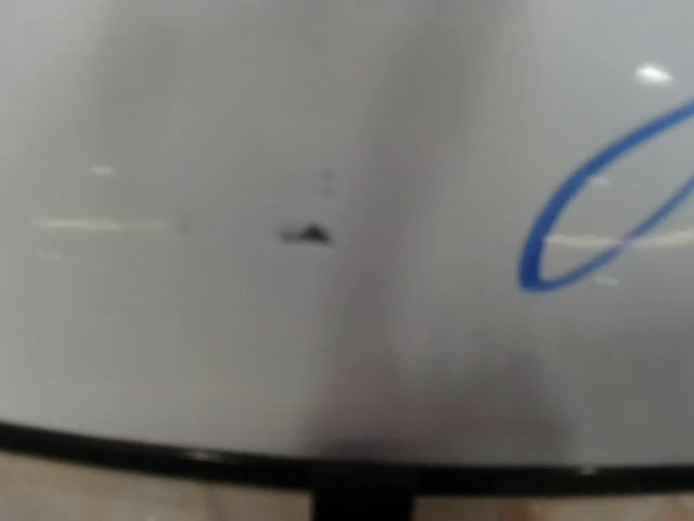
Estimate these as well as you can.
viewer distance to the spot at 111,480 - 3.7 inches
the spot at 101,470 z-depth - 3.7 inches
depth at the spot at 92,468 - 3.6 inches
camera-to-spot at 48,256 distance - 3.8 inches
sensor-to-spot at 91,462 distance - 3.6 inches
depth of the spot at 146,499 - 3.6 inches
